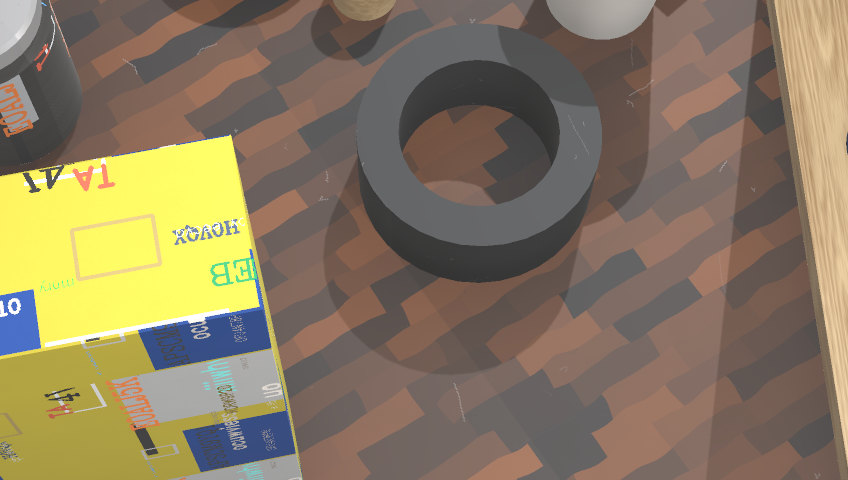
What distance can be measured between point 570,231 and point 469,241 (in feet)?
0.207

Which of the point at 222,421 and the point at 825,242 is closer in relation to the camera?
the point at 222,421

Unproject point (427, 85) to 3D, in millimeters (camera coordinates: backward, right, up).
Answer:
(-826, 2, 74)

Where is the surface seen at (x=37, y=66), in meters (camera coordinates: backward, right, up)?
(-0.780, -0.176, 0.079)

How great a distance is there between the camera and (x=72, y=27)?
2.883ft

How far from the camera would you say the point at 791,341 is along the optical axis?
2.688ft

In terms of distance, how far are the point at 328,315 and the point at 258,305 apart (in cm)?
29.4

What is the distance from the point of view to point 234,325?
537 mm

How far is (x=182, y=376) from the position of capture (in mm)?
572

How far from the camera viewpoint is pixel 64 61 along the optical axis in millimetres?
812

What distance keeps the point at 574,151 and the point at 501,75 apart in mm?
58

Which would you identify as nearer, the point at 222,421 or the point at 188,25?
the point at 222,421

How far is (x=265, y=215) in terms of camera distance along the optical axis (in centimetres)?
84.1

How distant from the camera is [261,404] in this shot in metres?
0.619

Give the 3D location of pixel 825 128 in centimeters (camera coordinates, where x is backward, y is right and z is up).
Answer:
(-84.5, 19.8, 5.5)

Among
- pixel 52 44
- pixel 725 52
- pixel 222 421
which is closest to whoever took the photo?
pixel 222 421

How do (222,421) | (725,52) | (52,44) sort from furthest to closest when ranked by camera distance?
1. (725,52)
2. (52,44)
3. (222,421)

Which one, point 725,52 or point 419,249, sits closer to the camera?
point 419,249

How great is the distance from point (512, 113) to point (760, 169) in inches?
4.98

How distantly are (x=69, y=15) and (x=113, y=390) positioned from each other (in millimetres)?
361

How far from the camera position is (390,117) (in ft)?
2.651

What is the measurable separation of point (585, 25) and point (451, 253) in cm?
15.0

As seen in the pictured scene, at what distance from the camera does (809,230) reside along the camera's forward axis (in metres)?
0.826
